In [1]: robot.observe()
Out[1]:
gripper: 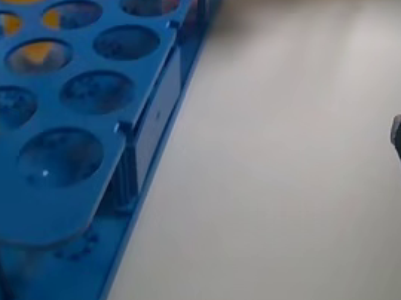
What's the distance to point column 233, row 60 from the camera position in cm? 30.4cm
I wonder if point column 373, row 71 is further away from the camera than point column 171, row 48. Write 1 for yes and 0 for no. 1
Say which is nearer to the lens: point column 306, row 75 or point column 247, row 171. point column 247, row 171
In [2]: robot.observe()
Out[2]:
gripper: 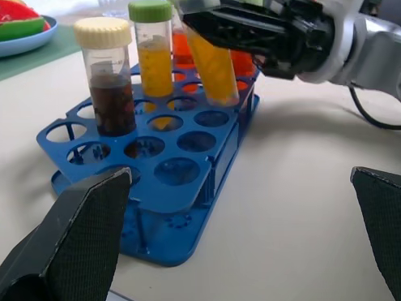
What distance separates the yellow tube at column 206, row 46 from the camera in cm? 24.3cm
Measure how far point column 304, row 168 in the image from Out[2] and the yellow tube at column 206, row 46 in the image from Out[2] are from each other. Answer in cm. 12.8cm
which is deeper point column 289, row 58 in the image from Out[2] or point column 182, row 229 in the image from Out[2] point column 289, row 58 in the image from Out[2]
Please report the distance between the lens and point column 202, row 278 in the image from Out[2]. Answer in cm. 18.3cm
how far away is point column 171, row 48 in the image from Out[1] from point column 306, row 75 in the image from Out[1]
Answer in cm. 7.9cm
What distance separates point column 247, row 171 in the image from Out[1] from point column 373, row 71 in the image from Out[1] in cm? 9.7cm
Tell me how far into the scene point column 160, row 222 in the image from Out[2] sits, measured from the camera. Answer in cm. 21.3cm
